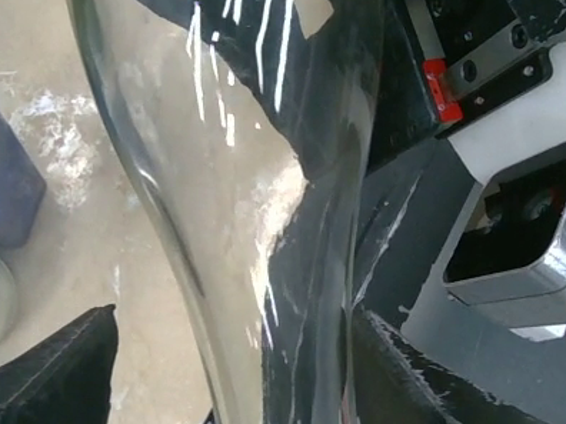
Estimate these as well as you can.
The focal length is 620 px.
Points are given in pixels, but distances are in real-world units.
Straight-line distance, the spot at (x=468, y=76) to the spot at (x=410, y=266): 38 cm.
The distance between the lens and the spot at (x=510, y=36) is 16 cm.
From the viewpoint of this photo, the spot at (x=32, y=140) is 48 cm away.
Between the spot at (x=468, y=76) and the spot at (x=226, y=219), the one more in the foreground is the spot at (x=226, y=219).
